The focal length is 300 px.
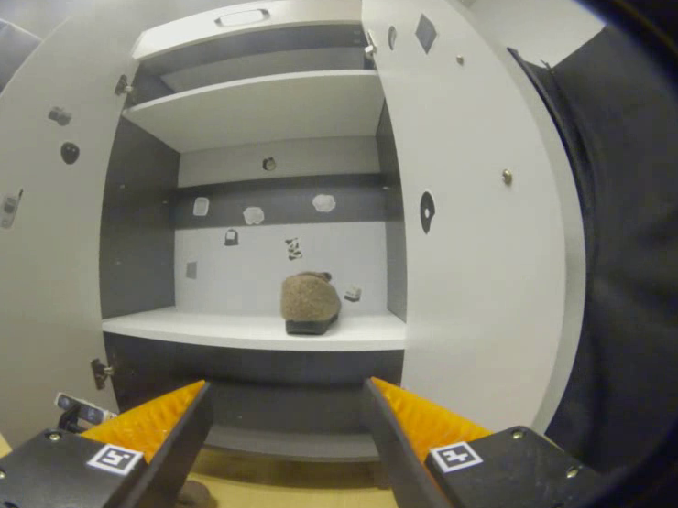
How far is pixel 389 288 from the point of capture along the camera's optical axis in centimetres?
57.3

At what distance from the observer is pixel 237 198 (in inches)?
24.59

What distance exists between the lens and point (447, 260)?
21.6 centimetres

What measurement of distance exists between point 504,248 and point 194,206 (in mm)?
660

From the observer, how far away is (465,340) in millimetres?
175

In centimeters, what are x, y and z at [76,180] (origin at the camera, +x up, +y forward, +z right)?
(13.1, 28.5, -37.3)

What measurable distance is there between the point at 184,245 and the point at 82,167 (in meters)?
0.348

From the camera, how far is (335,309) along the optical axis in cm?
40.3

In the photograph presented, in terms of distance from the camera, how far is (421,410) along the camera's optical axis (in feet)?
0.348

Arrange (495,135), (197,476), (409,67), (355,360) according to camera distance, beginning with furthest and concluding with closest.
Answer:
(355,360) > (197,476) > (409,67) > (495,135)

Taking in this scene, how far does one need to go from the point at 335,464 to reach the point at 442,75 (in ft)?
2.040

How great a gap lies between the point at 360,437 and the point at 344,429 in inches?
1.37

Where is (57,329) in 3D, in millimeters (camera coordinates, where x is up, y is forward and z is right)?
(-113, 237, -364)

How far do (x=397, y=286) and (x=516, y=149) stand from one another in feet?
1.294

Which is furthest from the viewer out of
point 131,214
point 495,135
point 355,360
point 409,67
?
point 355,360

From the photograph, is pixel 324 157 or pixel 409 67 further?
pixel 324 157

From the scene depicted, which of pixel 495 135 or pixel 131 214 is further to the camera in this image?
pixel 131 214

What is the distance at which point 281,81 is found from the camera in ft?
1.307

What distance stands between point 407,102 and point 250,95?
30.8cm

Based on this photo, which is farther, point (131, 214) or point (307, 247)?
point (307, 247)

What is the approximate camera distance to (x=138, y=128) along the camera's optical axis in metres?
0.444

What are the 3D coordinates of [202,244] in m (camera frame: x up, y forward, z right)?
(0.026, 0.617, -0.309)

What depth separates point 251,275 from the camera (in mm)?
610
